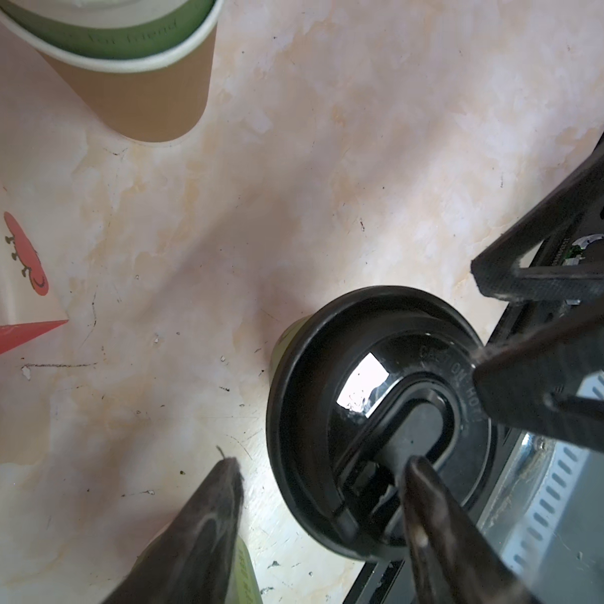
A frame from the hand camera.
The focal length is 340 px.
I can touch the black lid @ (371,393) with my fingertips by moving 0.7in to the right, 0.6in up and 0.7in forward.
